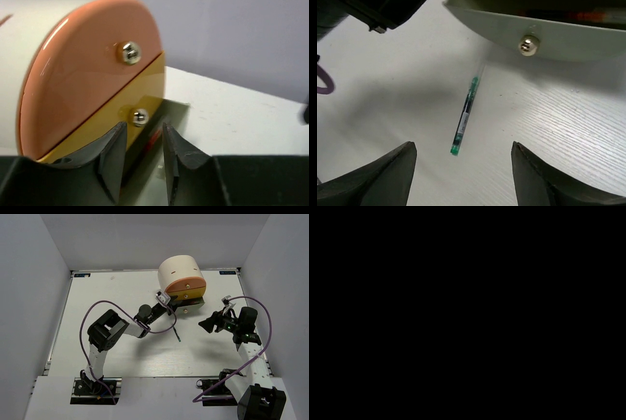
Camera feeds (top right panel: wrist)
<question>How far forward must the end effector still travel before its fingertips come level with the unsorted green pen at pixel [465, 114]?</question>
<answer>About 137 millimeters</answer>
